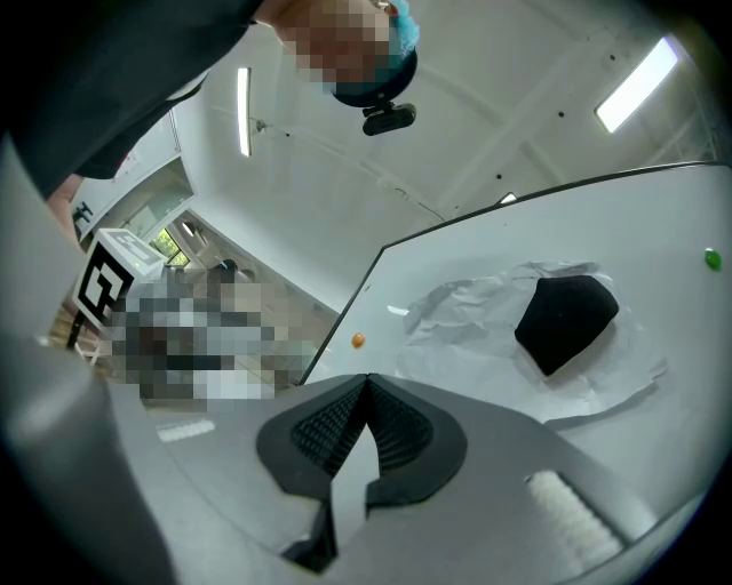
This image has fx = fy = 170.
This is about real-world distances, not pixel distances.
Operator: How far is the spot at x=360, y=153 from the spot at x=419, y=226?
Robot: 1420 mm.
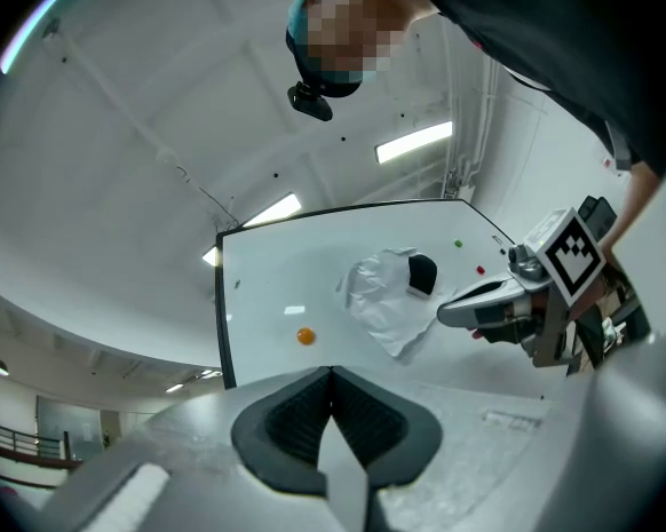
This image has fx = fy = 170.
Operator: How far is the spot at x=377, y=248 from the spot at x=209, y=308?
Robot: 3956 mm.
